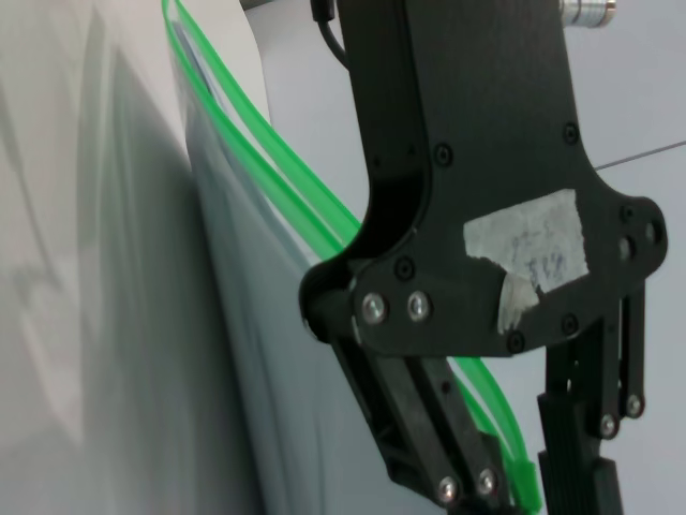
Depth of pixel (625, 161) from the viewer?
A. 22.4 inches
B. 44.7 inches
A
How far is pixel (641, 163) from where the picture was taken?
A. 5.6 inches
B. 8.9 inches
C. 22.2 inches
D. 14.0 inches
C
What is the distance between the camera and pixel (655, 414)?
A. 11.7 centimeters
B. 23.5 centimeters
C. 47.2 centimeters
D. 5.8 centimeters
C
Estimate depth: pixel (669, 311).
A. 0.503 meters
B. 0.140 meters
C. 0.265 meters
A
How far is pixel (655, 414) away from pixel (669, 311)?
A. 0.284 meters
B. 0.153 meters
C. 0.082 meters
C
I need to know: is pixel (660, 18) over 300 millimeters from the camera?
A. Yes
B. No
A
